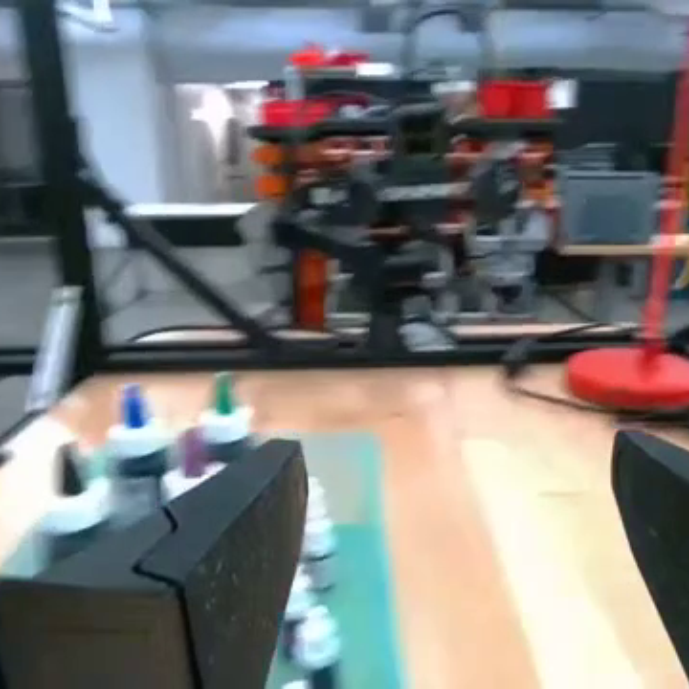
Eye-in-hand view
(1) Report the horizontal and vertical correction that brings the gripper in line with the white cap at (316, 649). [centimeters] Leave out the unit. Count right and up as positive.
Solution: (-5.0, -17.3)
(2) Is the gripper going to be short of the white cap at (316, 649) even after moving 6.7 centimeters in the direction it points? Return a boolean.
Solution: True
